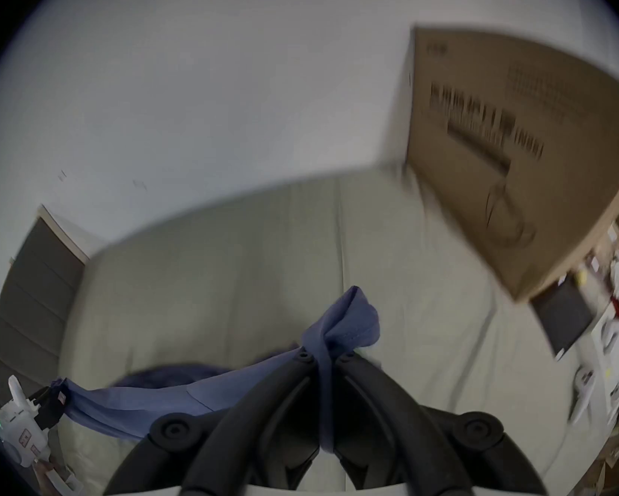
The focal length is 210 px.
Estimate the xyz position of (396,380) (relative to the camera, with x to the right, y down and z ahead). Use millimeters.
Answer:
(125, 194, 253)

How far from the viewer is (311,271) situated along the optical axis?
40.0 cm

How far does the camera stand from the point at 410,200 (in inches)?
19.39

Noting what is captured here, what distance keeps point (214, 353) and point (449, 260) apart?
18.96 inches

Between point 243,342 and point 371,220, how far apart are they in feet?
1.192

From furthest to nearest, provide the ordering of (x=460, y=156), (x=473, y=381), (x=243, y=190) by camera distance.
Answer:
(x=243, y=190) → (x=460, y=156) → (x=473, y=381)

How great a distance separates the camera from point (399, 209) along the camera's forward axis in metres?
0.478

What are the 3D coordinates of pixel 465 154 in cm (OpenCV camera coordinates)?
(36.8, -23.0, 38.8)

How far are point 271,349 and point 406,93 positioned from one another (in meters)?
0.777

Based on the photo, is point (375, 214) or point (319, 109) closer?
point (375, 214)

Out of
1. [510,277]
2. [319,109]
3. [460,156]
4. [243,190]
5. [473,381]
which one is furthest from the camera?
[243,190]

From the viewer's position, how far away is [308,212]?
51.0cm

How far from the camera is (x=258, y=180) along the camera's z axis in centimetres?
65.5

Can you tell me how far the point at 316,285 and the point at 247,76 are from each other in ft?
1.801

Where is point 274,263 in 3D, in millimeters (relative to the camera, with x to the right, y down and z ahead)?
(-71, 31, 426)

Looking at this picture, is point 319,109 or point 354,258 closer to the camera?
point 354,258

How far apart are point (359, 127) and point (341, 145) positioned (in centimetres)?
8.5

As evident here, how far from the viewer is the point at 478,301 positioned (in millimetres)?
300

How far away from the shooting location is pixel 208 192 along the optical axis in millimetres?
659

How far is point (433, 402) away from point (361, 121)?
0.723m

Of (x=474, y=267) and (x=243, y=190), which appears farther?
(x=243, y=190)

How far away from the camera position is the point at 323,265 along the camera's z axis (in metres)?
0.404

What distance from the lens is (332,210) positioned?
0.502 meters
